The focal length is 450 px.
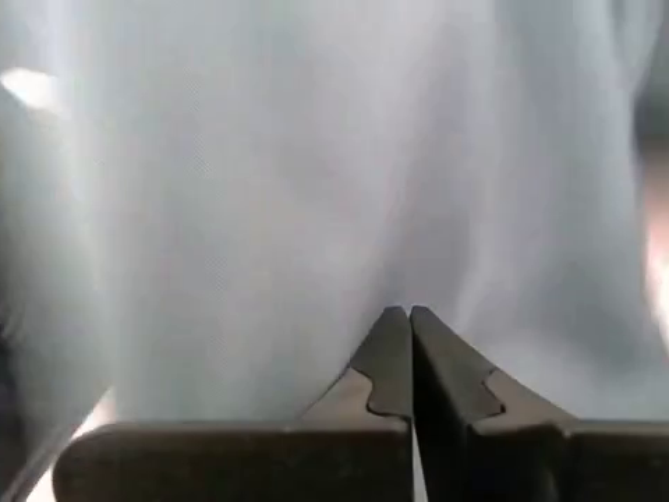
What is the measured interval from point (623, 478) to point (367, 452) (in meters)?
0.020

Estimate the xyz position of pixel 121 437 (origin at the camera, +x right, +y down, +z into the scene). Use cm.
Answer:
(-1.6, 1.4, 3.5)

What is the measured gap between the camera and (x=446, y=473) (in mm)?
69

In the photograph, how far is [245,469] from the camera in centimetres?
3.5

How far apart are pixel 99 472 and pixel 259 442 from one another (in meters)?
0.013

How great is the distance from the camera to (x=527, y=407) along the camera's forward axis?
0.058 m

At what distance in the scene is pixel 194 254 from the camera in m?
0.138

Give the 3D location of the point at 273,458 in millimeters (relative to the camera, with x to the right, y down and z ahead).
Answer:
(-5, 16, 34)

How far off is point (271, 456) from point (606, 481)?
2.6 cm

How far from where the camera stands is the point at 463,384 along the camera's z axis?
0.066 m

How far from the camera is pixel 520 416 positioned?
5.6 centimetres

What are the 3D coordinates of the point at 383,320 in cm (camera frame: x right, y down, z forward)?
(1.1, 1.5, 9.4)

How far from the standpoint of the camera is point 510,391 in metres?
0.063

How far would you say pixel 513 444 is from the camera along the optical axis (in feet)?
0.149

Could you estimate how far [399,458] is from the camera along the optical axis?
0.033 m
